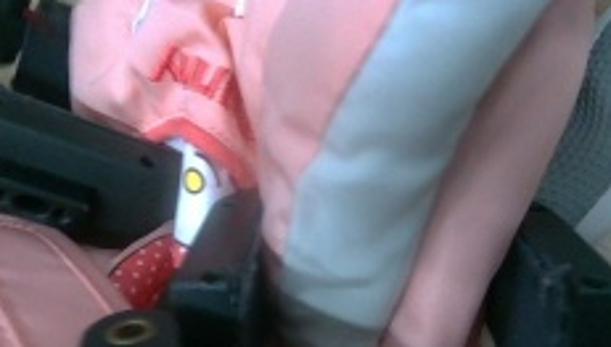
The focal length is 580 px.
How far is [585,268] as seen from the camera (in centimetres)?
7.2

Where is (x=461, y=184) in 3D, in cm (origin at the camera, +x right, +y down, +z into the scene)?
(2.0, 0.1, 7.4)

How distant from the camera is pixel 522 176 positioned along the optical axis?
0.08 meters

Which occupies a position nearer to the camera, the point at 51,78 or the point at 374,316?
the point at 374,316

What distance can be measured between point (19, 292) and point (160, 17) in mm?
44

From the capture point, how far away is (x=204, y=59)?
8.7 cm

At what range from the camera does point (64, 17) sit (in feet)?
0.40

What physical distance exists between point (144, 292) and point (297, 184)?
0.03m

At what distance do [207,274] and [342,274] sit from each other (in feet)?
0.06

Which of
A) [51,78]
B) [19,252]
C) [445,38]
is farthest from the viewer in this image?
[51,78]

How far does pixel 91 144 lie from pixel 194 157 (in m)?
0.01

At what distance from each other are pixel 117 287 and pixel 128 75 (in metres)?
0.03

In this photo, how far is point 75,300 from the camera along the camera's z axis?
0.263 feet

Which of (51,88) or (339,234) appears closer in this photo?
(339,234)

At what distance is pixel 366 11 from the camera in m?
0.06

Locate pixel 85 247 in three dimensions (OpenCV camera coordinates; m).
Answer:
(-0.036, 0.012, 0.094)

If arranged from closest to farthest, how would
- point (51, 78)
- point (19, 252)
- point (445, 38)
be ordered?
point (445, 38) → point (19, 252) → point (51, 78)

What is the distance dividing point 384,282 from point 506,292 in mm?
20

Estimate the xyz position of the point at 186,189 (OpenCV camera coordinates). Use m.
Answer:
(-0.018, 0.003, 0.090)

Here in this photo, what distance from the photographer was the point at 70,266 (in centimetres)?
8.4

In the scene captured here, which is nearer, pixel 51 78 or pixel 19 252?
pixel 19 252

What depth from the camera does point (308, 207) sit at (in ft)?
0.24

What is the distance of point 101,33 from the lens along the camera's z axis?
0.10 metres
